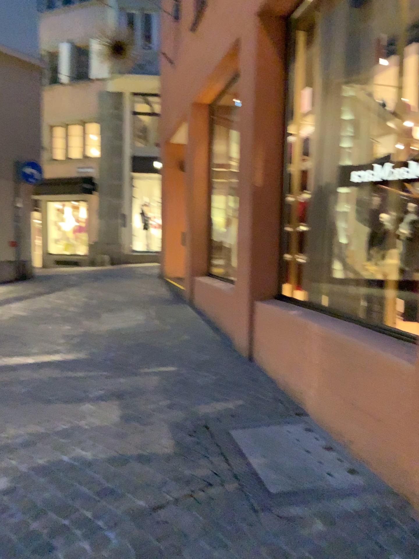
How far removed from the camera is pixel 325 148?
3932 millimetres

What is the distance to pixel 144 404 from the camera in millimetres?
3418

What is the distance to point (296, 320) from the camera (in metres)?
3.45

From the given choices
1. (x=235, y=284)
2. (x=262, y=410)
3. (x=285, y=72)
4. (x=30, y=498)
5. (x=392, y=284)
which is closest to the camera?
(x=30, y=498)

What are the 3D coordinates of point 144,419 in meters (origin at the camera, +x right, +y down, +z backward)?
(-0.44, 0.98, -3.15)

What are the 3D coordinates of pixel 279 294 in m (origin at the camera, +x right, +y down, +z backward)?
(0.65, 0.20, -4.32)

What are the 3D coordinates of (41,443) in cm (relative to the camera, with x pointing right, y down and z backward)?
(-102, 103, -284)

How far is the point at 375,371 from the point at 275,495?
2.69ft

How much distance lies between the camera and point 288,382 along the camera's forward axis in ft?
11.9

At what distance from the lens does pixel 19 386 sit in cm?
386

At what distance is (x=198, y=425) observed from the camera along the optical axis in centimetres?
304

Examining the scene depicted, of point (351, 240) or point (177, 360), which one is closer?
point (351, 240)

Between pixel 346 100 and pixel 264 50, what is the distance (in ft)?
3.70

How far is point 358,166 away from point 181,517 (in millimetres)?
2699

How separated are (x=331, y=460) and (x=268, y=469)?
14.9 inches

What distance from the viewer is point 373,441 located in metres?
2.45

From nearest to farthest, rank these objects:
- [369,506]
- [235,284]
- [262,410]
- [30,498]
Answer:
[369,506], [30,498], [262,410], [235,284]

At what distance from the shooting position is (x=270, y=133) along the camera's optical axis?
14.2ft

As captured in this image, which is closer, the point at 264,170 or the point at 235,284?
the point at 264,170

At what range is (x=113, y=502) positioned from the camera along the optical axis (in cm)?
222

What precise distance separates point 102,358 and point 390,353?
295cm

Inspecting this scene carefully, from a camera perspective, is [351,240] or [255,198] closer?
[351,240]

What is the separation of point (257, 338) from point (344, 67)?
2.35 metres
